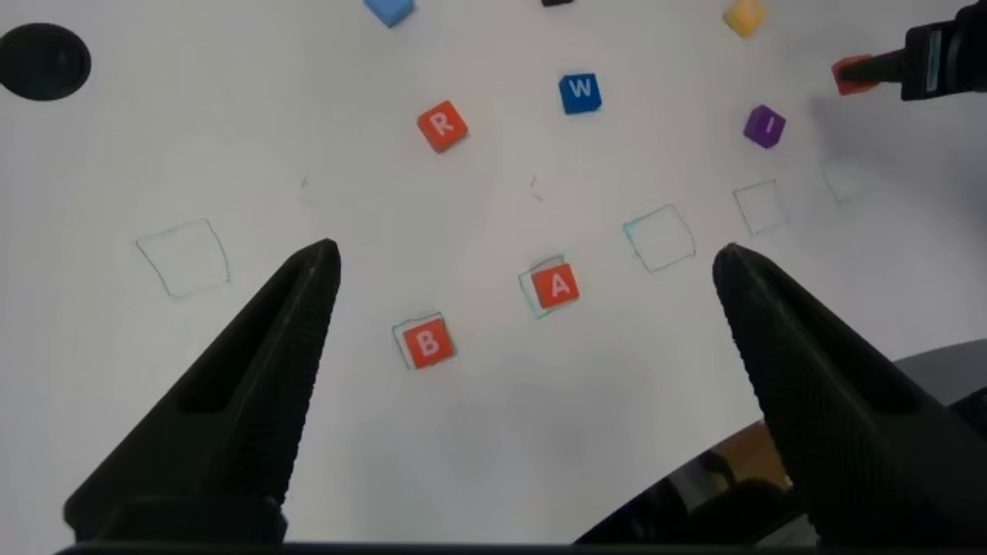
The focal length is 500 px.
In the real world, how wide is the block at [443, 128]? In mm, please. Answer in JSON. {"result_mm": 31}
